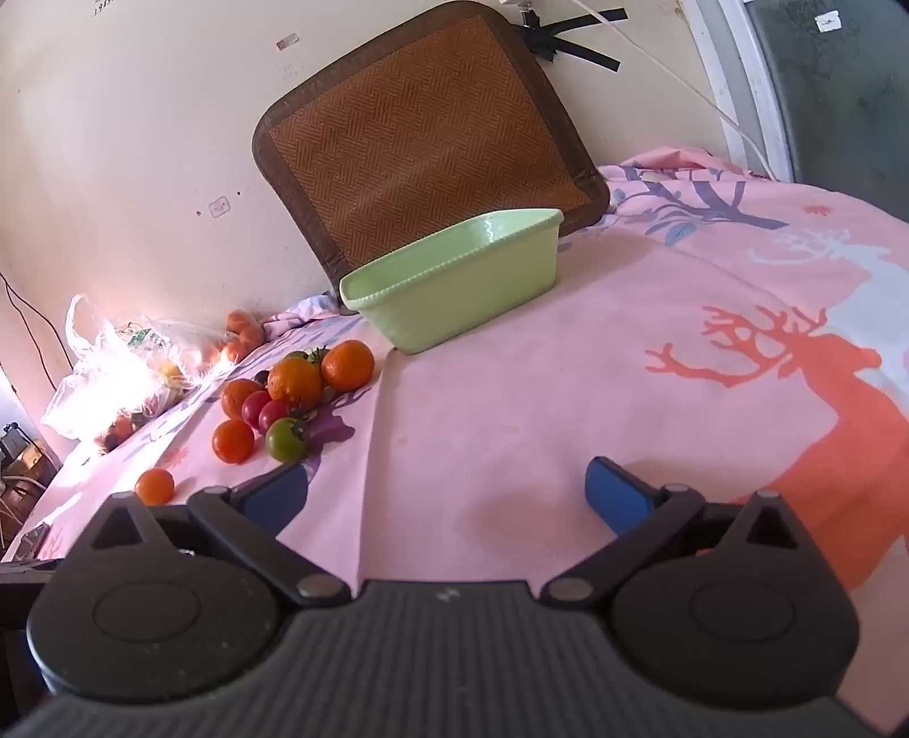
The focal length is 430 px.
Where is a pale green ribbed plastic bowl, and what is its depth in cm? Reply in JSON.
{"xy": [430, 290], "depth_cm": 26.5}
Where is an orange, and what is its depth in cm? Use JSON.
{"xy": [348, 365], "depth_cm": 27.5}
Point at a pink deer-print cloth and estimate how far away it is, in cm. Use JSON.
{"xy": [717, 339], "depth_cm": 17.2}
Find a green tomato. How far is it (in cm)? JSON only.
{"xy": [285, 439], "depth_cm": 22.6}
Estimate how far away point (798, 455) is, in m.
0.107
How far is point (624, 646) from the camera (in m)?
0.042
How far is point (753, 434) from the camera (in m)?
0.124
